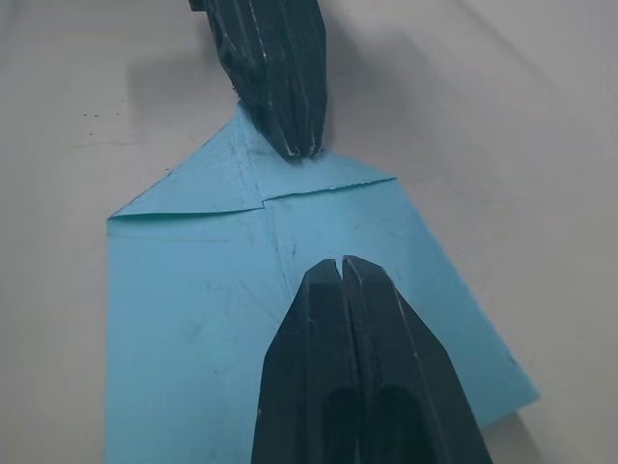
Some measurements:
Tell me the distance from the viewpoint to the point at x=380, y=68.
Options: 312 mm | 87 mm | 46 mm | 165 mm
165 mm
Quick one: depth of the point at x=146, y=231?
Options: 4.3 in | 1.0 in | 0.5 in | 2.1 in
4.3 in
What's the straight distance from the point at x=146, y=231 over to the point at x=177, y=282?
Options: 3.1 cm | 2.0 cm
2.0 cm
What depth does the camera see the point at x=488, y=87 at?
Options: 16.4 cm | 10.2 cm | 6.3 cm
16.4 cm
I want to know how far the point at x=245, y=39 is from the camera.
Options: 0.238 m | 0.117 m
0.117 m
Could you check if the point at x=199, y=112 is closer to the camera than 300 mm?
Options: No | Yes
Yes
